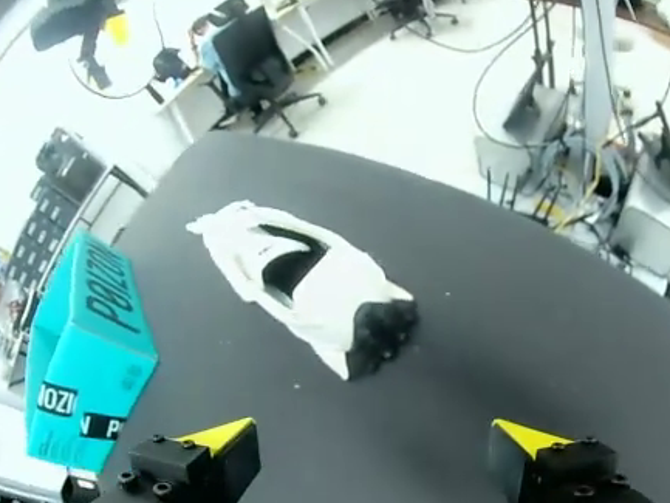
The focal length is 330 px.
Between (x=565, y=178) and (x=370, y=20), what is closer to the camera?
(x=565, y=178)

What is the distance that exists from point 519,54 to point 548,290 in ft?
7.941

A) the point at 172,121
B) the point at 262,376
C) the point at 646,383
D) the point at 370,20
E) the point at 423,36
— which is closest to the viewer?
the point at 646,383

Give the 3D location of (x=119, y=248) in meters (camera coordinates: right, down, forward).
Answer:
(-0.599, -0.033, 0.767)

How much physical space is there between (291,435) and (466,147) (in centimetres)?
150.4

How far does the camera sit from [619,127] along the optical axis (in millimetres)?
704

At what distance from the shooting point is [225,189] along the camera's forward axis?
0.585m

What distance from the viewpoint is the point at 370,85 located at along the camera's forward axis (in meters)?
2.216

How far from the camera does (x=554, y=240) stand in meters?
0.251

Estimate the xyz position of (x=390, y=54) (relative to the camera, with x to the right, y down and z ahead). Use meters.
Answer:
(0.413, -1.725, 2.441)

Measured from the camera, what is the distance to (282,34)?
2805 millimetres

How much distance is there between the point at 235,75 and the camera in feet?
6.123

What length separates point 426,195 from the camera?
0.349 metres

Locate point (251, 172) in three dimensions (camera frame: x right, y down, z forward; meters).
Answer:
(-0.152, -0.145, 0.570)

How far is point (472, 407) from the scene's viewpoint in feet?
0.685

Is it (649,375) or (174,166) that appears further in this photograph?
(174,166)

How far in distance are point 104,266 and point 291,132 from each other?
1913 mm

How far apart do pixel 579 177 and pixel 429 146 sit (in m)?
0.813

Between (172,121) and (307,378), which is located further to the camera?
(172,121)

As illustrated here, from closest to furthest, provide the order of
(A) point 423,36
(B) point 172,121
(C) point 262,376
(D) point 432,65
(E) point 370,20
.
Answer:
(C) point 262,376, (D) point 432,65, (A) point 423,36, (B) point 172,121, (E) point 370,20

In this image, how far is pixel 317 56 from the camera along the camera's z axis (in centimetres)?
271.5

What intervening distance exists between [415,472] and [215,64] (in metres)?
2.388

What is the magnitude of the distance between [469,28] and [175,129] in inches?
111.08
